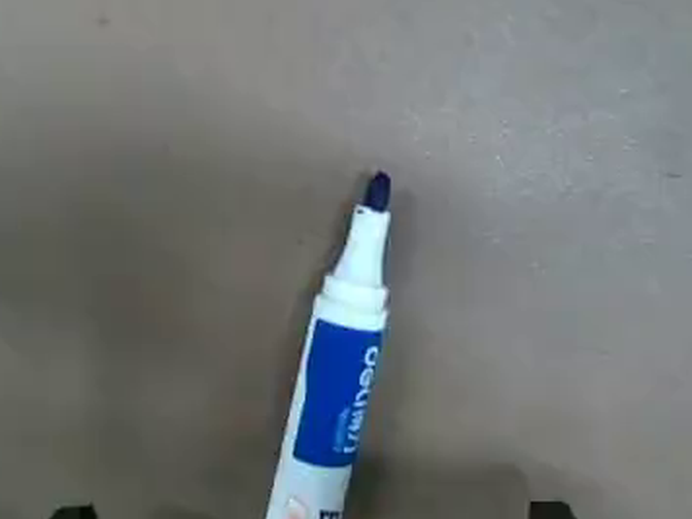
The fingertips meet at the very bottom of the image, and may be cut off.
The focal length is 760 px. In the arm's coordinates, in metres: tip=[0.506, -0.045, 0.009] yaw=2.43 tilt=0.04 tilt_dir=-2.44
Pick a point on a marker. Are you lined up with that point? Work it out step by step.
Marker: pixel (317, 422)
Going straight down, the gripper lands at: (320, 511)
Offset right in the image ≈ 0.000 m
Offset up in the image ≈ 0.021 m
Image right, in the arm's axes = (cos(yaw), sin(yaw)) = (cos(2.43), sin(2.43)) = (-0.757, 0.653)
Image up, in the arm's axes = (-sin(yaw), cos(yaw)) = (-0.653, -0.757)
Move = offset right × image right + offset up × image up = 0.000 × (-0.757, 0.653) + 0.021 × (-0.653, -0.757) = (-0.014, -0.016) m
Target = tip + move = (0.506, -0.045) + (-0.014, -0.016) = (0.492, -0.061) m
Distance to move = √((-0.014)² + (-0.016)²) = 0.021 m
Lined up (within 0.02 m)? 0.021 ≥ 0.02, so no
